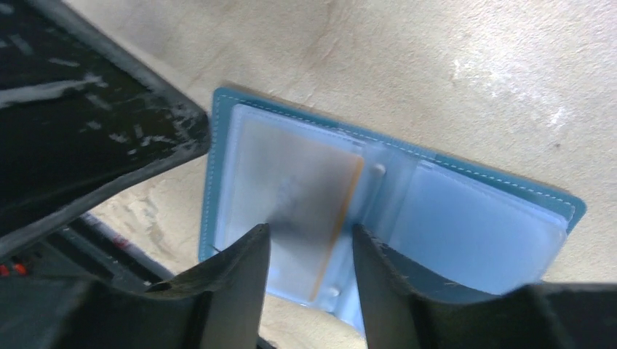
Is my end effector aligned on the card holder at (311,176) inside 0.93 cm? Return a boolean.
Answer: false
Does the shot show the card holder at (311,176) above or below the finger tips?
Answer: above
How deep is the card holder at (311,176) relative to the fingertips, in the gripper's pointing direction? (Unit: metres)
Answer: 0.018 m
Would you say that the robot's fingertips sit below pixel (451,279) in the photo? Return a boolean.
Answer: false
